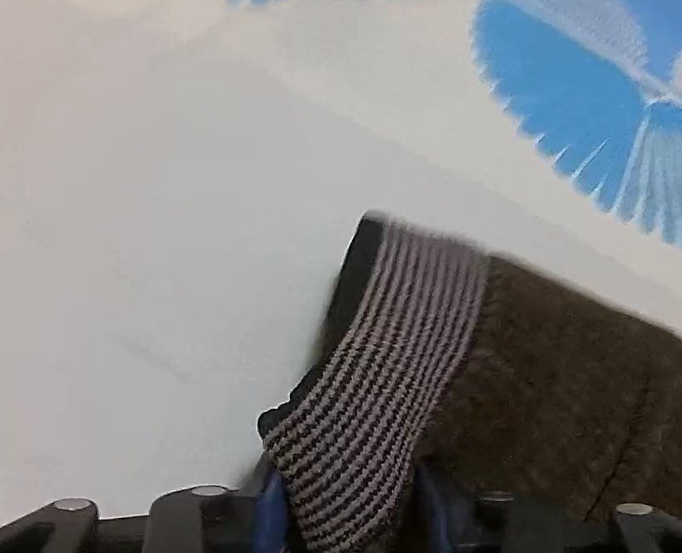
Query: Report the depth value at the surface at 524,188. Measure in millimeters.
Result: 303 mm
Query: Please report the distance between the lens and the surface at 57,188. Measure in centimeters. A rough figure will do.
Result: 25 cm
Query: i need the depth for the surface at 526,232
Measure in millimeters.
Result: 289 mm
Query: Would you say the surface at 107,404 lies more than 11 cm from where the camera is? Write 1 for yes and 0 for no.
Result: 1
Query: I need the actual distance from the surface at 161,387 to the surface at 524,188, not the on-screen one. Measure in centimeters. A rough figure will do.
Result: 20 cm
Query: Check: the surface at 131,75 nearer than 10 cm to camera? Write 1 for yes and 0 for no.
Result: 0
